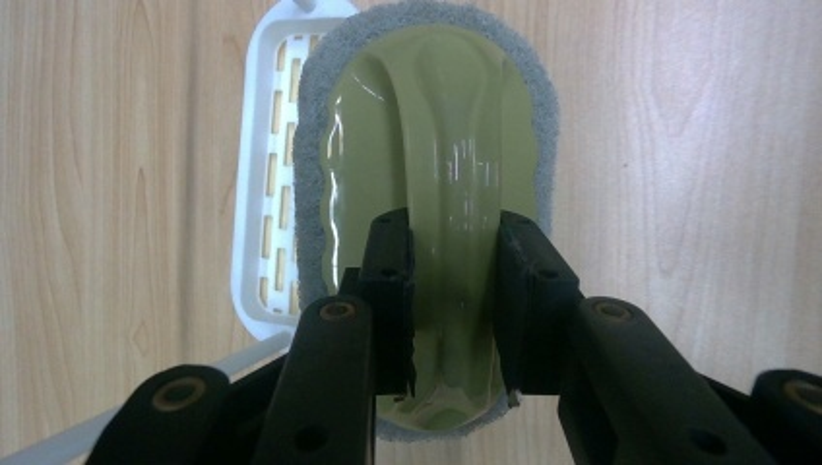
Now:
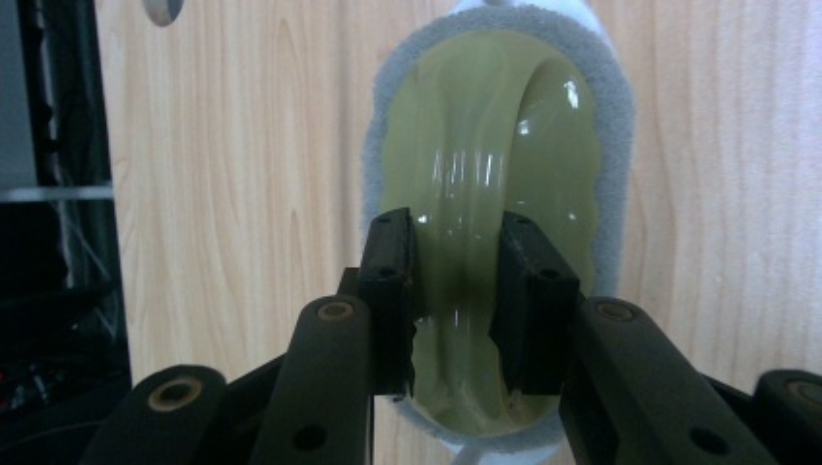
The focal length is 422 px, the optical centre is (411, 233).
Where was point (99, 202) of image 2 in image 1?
out of view
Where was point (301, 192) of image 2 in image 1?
[149, 151]
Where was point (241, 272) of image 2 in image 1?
[81, 229]
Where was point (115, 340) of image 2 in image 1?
out of view
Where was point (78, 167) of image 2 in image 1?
out of view
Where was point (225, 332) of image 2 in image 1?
[59, 292]
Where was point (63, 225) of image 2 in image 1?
out of view
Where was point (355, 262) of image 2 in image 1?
[197, 211]
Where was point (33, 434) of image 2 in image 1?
out of view
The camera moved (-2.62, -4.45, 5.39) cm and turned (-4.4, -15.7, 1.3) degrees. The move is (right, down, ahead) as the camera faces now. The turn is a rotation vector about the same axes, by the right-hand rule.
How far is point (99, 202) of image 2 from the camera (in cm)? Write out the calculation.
Same point in image 1: out of view, so can't triangulate
Estimated depth ~ 135.0 cm
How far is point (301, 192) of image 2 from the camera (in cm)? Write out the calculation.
Same point in image 1: (149, 151)
Lens distortion: small
With the camera's turn undone = (149, 151) rotated by (4.4, 15.7, -1.3) degrees = (284, 133)
Parallax in y = 133 - 192 = -59 px
Pixels from centre = 133 - 233 = -100 px
Depth = (focal length * move down - pixels from centre * move ahead) / parallax = (422 * (-4.45) - (-100) * 5.39) / (-59) = (-1877.9 - (-539)) / (-59) = -1338.9 / (-59) = 22.7 cm
